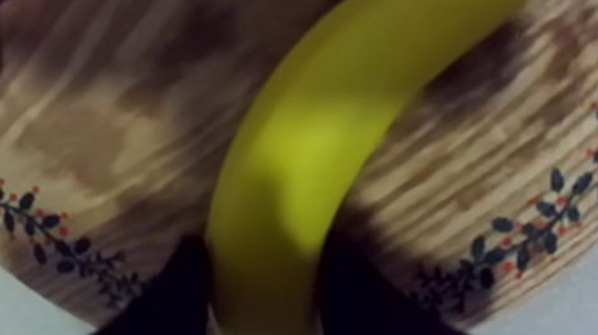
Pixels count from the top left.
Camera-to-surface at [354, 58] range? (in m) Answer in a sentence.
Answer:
Seen from the camera, the surface at [354, 58] lies at a depth of 0.117 m.
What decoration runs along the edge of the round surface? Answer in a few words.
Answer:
Dark leafy sprigs with red berries
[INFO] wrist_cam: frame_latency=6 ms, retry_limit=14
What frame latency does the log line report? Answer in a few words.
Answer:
6 ms
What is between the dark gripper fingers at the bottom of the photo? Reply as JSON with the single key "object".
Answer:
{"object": "banana"}
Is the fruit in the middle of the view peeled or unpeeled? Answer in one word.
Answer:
Unpeeled
